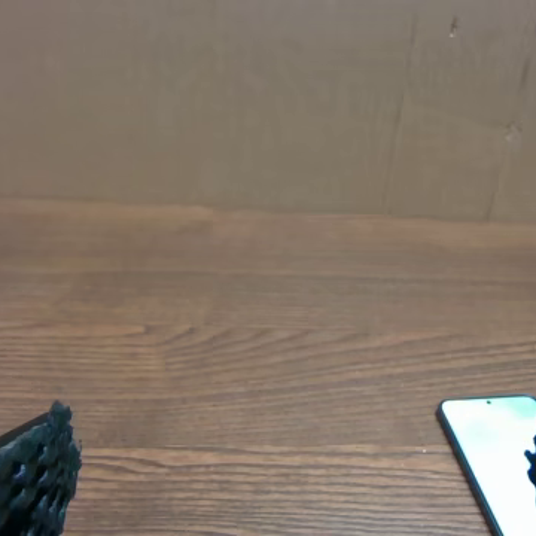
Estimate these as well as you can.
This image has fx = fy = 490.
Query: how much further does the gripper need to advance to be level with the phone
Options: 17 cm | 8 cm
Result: 17 cm
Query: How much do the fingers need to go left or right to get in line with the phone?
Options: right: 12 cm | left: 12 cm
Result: right: 12 cm
